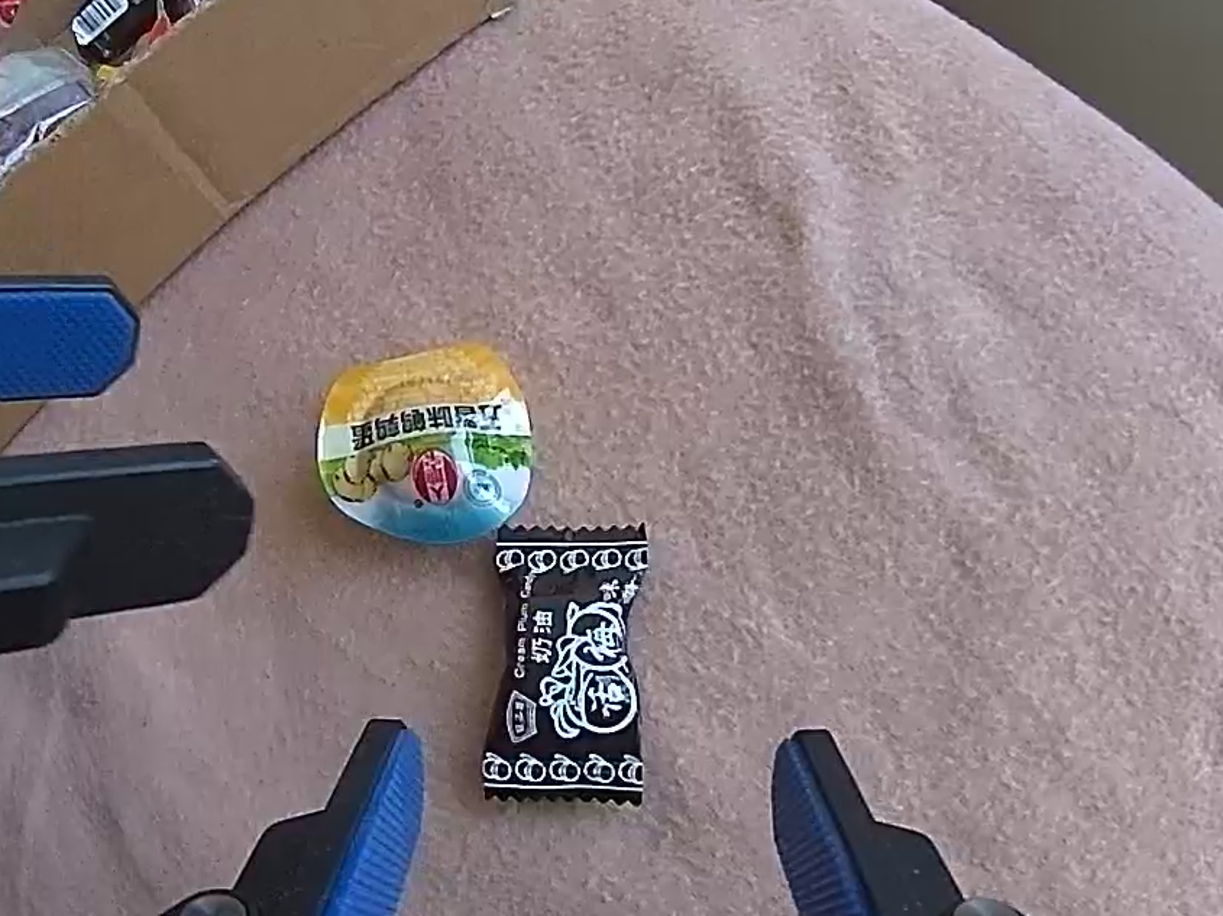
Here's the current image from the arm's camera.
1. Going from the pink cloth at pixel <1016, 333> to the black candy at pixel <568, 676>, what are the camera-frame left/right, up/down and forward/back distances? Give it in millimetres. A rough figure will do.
92 to the left, 66 down, 14 back
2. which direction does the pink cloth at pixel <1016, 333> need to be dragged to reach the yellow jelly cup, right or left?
left
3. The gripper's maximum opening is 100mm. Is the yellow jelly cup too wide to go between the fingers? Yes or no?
No.
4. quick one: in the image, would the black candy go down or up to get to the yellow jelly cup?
up
